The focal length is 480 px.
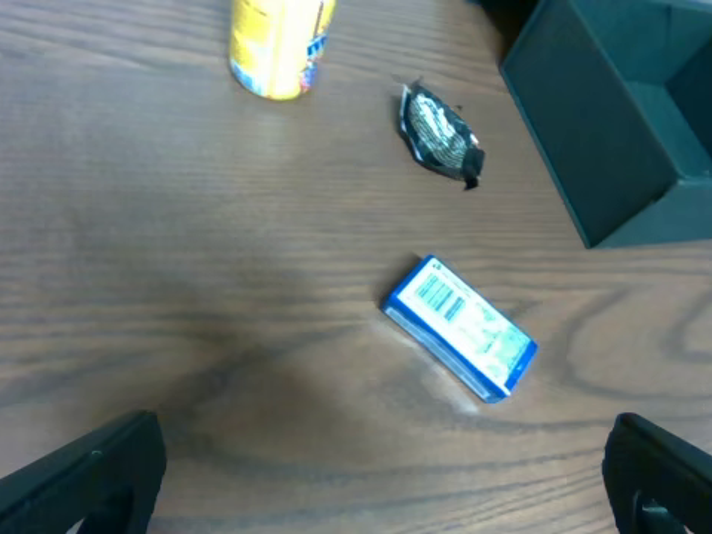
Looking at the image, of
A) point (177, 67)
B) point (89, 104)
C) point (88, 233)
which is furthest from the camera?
point (177, 67)

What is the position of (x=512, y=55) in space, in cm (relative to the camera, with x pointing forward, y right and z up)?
(38.1, 12.6, 17.0)

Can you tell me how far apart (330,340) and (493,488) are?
4.20 inches

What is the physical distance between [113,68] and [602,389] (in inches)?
13.51

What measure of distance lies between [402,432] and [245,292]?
0.103 metres

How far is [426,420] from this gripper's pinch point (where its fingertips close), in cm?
15.0

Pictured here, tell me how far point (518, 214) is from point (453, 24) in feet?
0.652

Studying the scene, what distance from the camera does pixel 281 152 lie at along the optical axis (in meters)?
0.293

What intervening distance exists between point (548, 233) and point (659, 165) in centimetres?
7.7

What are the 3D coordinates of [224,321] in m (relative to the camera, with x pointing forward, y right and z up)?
(0.234, -0.063, -0.026)

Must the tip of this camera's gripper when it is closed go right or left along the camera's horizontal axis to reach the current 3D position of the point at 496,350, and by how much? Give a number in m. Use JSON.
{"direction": "right", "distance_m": 0.067}

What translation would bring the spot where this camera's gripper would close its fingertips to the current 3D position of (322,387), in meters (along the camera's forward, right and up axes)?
(0.136, -0.020, -0.024)

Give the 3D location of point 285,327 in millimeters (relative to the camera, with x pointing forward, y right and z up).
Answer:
(240, -35, -30)

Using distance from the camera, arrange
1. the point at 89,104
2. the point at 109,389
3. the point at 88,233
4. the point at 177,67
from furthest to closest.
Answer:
1. the point at 177,67
2. the point at 89,104
3. the point at 88,233
4. the point at 109,389

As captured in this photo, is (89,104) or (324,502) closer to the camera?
(324,502)

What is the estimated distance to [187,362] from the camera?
0.722 ft

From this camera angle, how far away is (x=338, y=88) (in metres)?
0.334

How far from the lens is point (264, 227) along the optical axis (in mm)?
265

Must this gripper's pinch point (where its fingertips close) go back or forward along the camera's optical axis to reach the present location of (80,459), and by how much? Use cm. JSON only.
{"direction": "back", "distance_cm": 2.1}

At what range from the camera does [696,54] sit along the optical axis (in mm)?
423

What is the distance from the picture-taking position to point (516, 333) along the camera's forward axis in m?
0.248

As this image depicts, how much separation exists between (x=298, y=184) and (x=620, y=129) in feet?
0.675

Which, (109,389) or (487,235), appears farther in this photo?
(487,235)

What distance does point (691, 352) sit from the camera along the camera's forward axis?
305 mm

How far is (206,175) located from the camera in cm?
27.1

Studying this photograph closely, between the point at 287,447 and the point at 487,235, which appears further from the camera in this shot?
the point at 487,235

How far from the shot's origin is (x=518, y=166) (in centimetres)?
34.6
